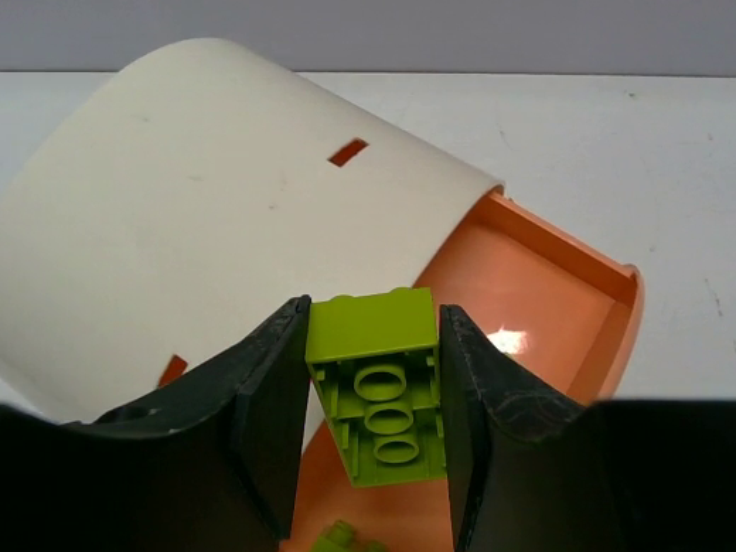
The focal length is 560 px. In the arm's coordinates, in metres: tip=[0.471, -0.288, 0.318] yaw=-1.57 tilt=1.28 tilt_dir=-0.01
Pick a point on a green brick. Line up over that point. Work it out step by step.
Green brick: at (374, 343)
Spot straight below the gripper: (376, 315)
Error right in the image: about -0.001 m
Error up in the image: about -0.011 m
Image right, in the arm's axes = (cos(yaw), sin(yaw)) = (cos(-1.57), sin(-1.57)) = (0.001, -1.000)
Image up, in the arm's axes = (-sin(yaw), cos(yaw)) = (1.000, 0.001)
Move = error right * image right + error up * image up = -0.001 * (0.001, -1.000) + (-0.011) * (1.000, 0.001) = (-0.011, 0.001) m
Goal = tip + move = (0.471, -0.288) + (-0.011, 0.001) = (0.460, -0.287) m
Length of the move = sqrt((-0.011)^2 + 0.001^2) = 0.011 m
Already lined up (within 0.02 m)? 0.011 < 0.02, so yes
